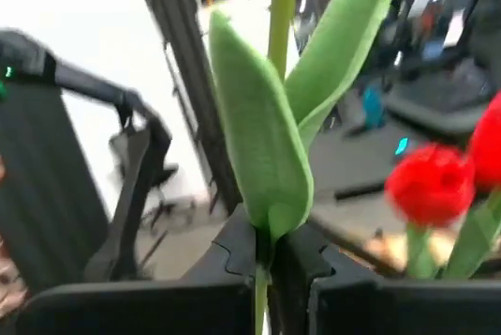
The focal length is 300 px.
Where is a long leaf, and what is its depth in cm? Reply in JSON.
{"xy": [322, 76], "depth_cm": 8.3}
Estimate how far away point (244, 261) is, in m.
0.065
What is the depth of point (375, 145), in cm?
92.4
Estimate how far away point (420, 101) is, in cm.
83.1
